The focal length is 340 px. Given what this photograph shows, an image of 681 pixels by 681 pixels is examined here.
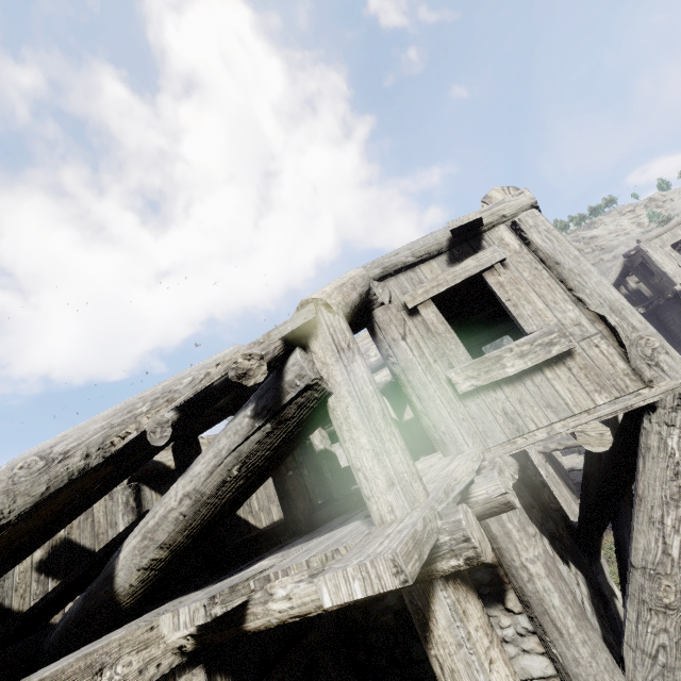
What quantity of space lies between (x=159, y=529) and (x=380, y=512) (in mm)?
2038

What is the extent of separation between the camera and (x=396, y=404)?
38.0 ft

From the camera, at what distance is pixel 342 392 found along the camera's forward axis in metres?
2.46

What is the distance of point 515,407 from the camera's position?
3961 mm

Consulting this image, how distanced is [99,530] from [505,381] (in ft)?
26.0

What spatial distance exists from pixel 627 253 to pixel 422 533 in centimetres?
2418

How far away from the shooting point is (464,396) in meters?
4.23

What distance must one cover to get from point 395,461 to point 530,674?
3.17 metres

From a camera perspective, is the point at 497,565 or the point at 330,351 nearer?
the point at 330,351

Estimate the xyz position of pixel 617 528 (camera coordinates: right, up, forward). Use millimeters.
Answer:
(3787, -2566, 4652)

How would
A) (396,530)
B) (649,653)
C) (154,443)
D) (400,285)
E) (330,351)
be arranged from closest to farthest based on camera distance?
(396,530) → (330,351) → (154,443) → (649,653) → (400,285)

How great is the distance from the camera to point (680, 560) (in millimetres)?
3057

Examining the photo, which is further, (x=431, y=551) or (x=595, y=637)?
(x=595, y=637)

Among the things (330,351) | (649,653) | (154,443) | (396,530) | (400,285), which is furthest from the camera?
(400,285)

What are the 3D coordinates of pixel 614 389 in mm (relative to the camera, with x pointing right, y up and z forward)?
(2857, -516, 3551)

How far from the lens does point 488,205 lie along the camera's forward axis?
14.6 ft

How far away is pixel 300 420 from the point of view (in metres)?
2.54

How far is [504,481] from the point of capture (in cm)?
280

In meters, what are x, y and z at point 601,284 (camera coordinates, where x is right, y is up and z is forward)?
(2.83, 0.60, 3.69)

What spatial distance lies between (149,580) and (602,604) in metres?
6.18

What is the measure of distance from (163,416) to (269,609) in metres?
1.64

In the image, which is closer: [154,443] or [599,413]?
[154,443]

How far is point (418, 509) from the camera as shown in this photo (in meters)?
2.07
